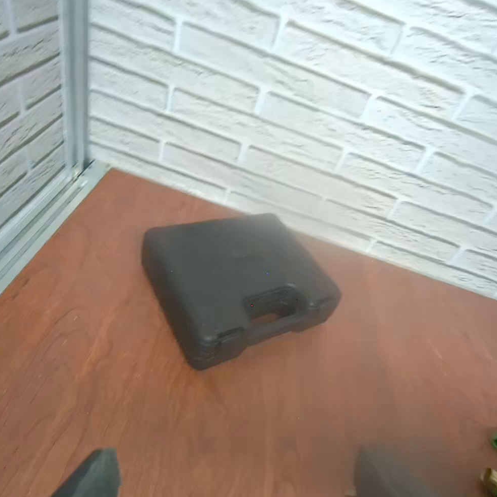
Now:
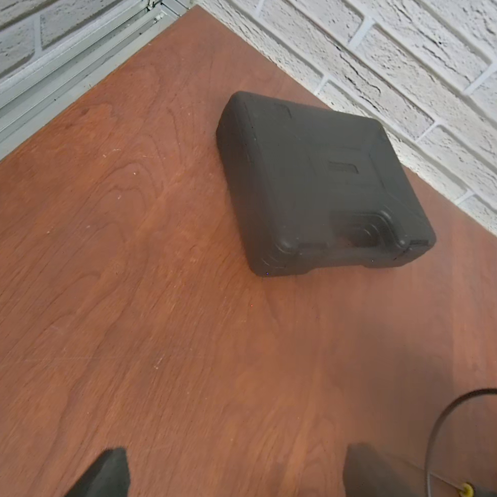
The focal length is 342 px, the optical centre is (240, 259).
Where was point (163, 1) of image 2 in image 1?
[84, 172]
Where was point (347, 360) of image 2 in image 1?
[295, 420]
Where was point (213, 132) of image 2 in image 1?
[139, 263]
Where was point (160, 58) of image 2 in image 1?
[86, 217]
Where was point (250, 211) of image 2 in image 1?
[178, 318]
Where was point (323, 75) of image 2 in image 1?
[226, 189]
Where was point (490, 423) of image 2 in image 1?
[442, 436]
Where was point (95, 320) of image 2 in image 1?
[55, 458]
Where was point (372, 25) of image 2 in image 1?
[248, 147]
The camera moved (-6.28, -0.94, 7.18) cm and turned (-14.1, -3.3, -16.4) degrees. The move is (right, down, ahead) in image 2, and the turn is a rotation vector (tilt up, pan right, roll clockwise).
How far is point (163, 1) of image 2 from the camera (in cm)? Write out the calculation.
In image 1: (84, 172)
Lens distortion: small, but non-square pixels can throw off triangulation
Depth ≈ 51.9 cm
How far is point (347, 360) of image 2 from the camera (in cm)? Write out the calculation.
In image 1: (295, 420)
Lens distortion: small, but non-square pixels can throw off triangulation
Depth ≈ 35.7 cm
